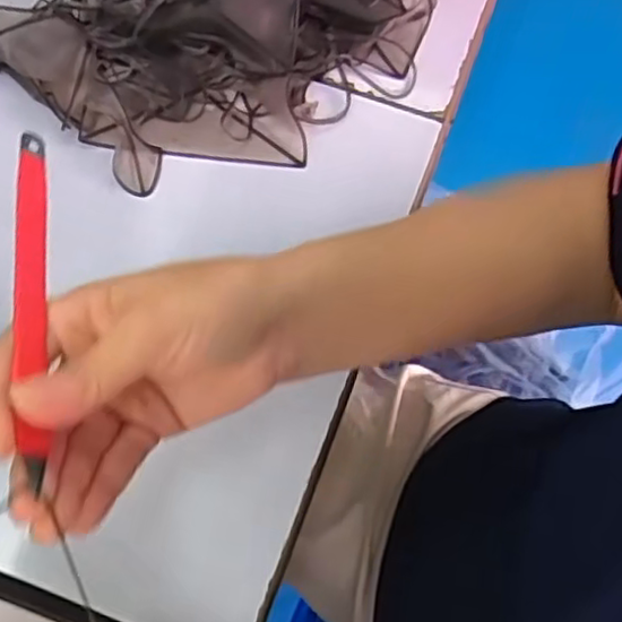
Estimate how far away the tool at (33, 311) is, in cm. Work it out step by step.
Edge pixels: (26, 133), (33, 490)
Real span across the view ≈ 13.1 cm
Span in pixels = sqrt((33 - 26)^2 + (490 - 133)^2) = 357 px
Focal length ≈ 730 px
Distance from the camera = focal length * real span / span in pixels = 730 * 13.1 / 357 = 26.8 cm
